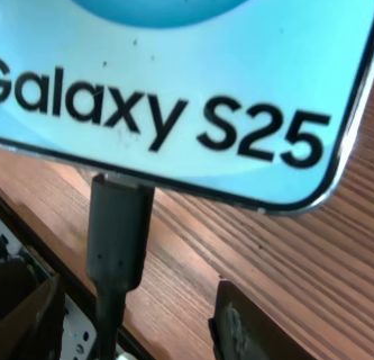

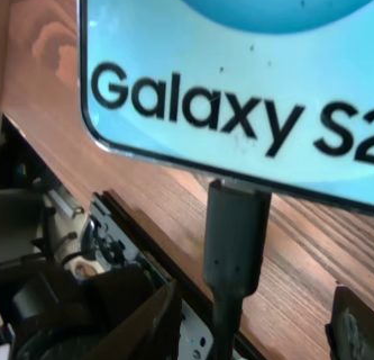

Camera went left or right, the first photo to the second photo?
Left.
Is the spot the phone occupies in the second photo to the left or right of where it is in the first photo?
Right.
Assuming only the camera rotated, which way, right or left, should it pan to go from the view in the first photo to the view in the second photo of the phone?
Left.
